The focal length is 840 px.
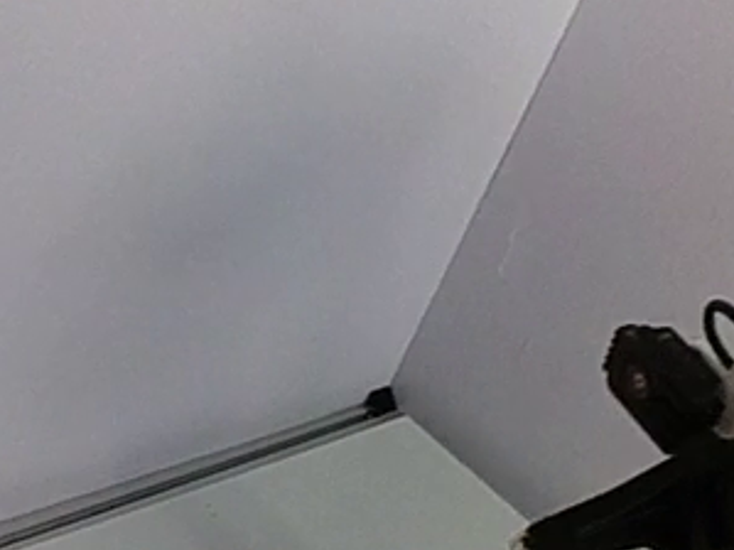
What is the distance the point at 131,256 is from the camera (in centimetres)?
47.2

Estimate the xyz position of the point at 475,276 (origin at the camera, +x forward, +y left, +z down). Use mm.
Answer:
(754, -98, 1)

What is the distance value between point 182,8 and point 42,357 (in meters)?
0.211

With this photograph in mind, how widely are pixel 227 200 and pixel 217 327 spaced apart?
0.341 ft

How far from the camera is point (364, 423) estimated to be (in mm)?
761

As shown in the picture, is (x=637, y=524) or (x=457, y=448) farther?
(x=457, y=448)

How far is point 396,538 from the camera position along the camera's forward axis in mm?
614

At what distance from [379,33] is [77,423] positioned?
12.39 inches

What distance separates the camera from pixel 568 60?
0.681 m

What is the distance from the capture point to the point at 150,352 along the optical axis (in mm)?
530

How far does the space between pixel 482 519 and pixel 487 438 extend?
9.4 centimetres

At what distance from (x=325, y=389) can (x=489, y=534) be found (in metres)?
0.190

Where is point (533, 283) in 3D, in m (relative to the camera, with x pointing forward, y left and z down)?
(0.717, -0.145, 0.007)

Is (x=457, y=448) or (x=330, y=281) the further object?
(x=457, y=448)

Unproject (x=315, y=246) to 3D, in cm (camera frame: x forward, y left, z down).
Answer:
(60.1, 3.7, -2.0)

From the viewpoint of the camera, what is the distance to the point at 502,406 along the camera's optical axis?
0.743 m

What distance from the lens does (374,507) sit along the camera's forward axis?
638 mm

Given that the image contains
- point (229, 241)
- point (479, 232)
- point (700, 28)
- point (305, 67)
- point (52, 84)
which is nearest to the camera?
point (52, 84)

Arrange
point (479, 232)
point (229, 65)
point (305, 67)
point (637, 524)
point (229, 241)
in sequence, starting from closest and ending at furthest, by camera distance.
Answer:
1. point (637, 524)
2. point (229, 65)
3. point (305, 67)
4. point (229, 241)
5. point (479, 232)

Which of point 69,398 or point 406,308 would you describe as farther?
point 406,308

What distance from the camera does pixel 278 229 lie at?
1.833 ft

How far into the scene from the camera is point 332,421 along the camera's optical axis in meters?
0.752

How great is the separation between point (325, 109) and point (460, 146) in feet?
0.576
